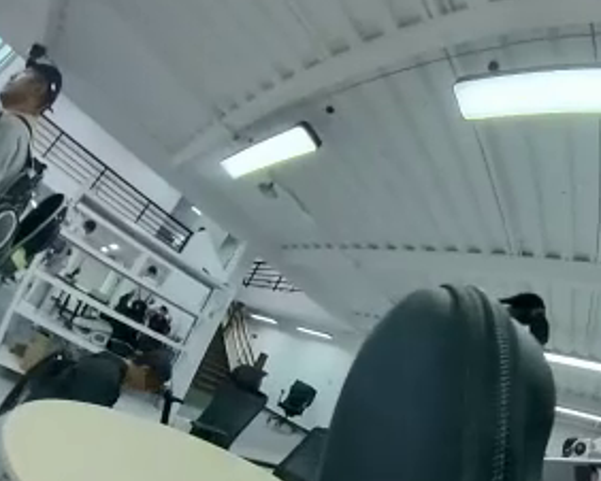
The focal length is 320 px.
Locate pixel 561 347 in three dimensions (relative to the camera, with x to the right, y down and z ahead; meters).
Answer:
(3.322, 1.228, 3.066)

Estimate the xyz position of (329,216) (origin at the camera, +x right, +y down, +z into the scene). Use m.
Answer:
(0.306, -0.273, 3.661)

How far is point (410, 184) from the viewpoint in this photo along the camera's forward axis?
2.583m

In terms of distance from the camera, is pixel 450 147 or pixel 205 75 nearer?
pixel 450 147

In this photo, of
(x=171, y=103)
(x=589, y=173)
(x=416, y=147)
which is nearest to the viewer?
(x=589, y=173)

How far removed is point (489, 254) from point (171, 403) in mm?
2882

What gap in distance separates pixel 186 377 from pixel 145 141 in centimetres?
289.2

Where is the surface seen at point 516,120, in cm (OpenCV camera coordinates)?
(116.5, -78.1, 162.3)

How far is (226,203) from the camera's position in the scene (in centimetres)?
465.9

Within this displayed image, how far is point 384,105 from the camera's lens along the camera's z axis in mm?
2137

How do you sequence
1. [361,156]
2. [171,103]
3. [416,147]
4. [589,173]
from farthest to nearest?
[171,103]
[361,156]
[416,147]
[589,173]

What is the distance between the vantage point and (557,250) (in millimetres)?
2086

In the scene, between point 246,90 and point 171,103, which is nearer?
point 246,90

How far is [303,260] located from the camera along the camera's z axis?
466.4 cm

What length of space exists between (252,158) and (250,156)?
0.076ft

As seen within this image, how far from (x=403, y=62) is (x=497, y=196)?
114.0cm

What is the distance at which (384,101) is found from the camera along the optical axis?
210.8 centimetres

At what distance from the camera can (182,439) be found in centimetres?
125.6

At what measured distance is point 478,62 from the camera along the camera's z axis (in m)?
1.532

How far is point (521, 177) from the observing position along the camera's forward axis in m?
1.879

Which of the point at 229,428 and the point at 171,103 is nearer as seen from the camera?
the point at 229,428

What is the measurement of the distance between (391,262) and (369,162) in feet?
4.189

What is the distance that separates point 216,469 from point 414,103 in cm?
221.8
